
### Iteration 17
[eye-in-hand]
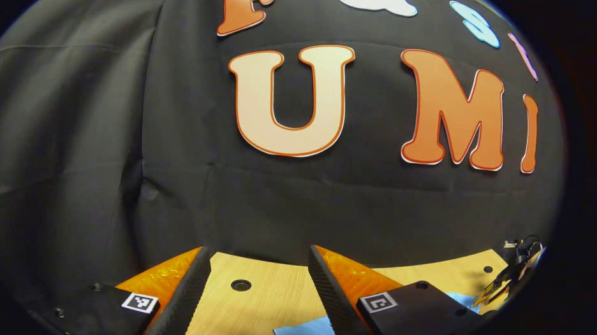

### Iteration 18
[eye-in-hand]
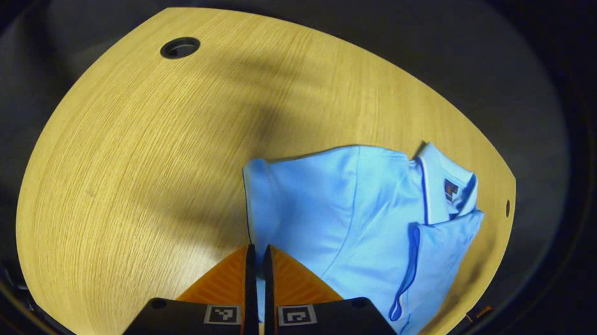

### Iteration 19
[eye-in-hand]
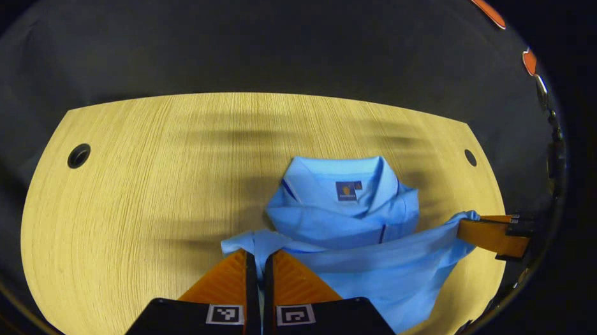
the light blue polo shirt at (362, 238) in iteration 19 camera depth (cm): 21.9
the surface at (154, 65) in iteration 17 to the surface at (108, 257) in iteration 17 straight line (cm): 70.5
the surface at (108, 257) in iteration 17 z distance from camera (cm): 33.6
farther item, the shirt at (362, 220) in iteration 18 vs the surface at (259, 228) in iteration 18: shirt at (362, 220) in iteration 18
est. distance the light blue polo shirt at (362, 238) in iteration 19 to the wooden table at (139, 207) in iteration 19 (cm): 27.5
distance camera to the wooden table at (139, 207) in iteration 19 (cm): 19.1
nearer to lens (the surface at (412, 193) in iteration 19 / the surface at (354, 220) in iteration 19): surface at (354, 220) in iteration 19
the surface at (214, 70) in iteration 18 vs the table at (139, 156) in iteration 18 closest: table at (139, 156) in iteration 18
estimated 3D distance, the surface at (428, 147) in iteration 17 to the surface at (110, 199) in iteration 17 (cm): 83.1
